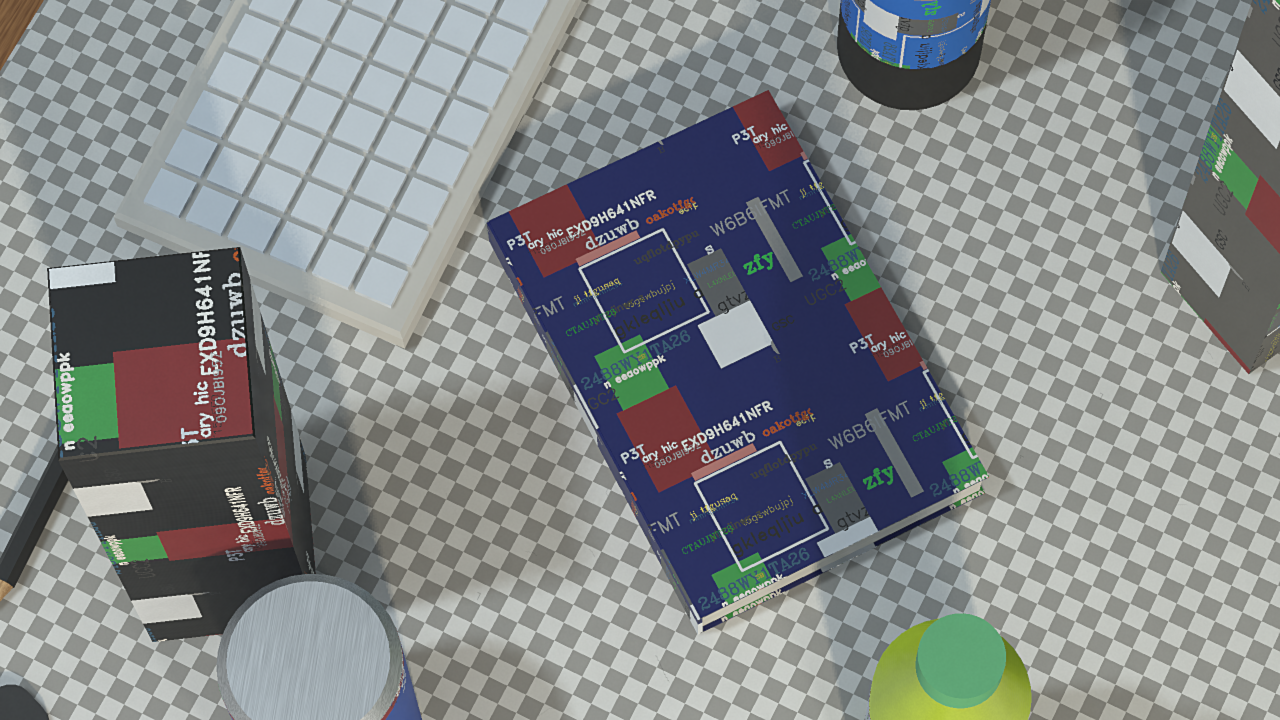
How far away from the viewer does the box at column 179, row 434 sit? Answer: In camera coordinates, the box at column 179, row 434 has a depth of 1.17 metres.
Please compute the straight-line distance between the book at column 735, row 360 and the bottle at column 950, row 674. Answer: The actual distance between the book at column 735, row 360 and the bottle at column 950, row 674 is close to 0.23 metres.
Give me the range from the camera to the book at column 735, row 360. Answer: The book at column 735, row 360 is at a depth of 1.39 metres.
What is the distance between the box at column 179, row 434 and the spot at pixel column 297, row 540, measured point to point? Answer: The actual distance between the box at column 179, row 434 and the spot at pixel column 297, row 540 is close to 0.14 metres.
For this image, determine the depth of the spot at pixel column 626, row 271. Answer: The camera depth at the spot at pixel column 626, row 271 is 1.40 metres.
